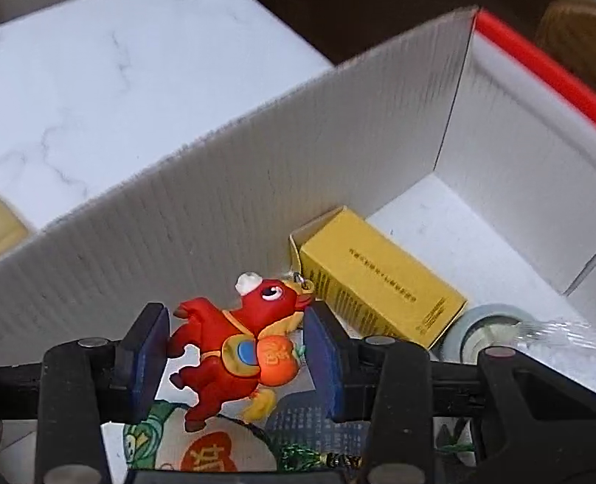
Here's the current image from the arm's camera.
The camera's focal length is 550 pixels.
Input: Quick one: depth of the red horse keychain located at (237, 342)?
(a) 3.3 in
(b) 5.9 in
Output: (b) 5.9 in
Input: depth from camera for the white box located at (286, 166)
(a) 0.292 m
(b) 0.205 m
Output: (b) 0.205 m
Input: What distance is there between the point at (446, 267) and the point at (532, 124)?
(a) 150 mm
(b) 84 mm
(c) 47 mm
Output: (b) 84 mm
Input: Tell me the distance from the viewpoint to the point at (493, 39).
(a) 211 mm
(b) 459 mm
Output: (a) 211 mm
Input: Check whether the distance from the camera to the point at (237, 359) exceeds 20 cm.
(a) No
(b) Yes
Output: (a) No
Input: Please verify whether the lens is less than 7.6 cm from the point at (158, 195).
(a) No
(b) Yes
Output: (a) No
